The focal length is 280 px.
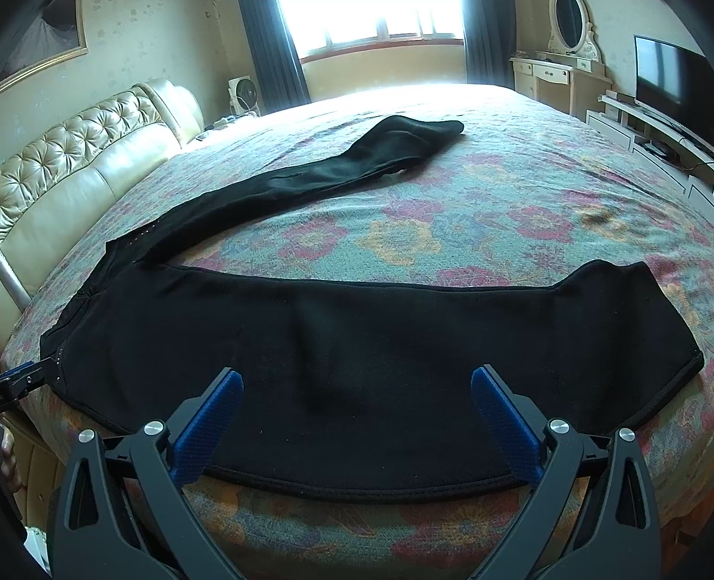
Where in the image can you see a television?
(670, 77)

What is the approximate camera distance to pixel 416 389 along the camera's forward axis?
16.3cm

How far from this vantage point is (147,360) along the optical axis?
0.708ft

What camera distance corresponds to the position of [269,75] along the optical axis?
2208 mm

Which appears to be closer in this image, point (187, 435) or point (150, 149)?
point (187, 435)

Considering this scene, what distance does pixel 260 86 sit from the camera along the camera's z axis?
2287mm

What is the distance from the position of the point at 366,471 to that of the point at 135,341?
0.277 meters

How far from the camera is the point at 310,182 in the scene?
420mm

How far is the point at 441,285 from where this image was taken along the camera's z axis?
228mm

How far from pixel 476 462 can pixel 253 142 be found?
100.3cm

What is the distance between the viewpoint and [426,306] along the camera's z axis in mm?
205

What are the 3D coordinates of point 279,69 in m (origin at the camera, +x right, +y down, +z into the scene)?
(-0.821, -2.322, 2.171)

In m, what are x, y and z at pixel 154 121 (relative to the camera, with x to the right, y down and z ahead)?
(-1.195, -0.994, 1.091)

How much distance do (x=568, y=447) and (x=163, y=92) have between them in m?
2.110

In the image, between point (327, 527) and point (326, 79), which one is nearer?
point (327, 527)

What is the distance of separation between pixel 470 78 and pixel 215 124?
2490 mm

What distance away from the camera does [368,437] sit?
14.7 centimetres

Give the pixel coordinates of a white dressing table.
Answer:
(551, 72)

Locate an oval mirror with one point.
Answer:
(567,20)

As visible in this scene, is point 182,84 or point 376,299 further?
point 182,84

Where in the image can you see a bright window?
[379, 22]
